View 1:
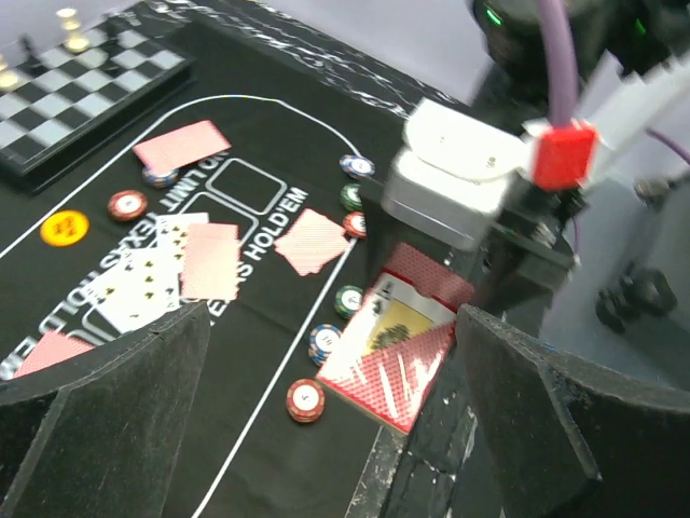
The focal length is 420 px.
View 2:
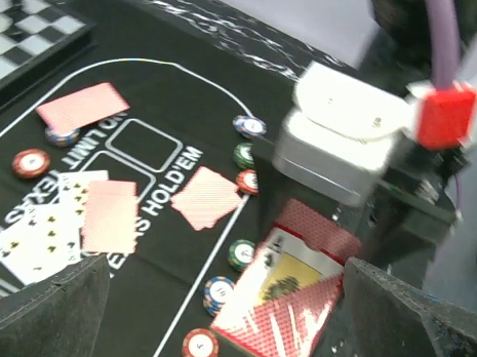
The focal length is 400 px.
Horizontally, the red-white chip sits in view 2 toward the left.
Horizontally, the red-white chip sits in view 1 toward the left.
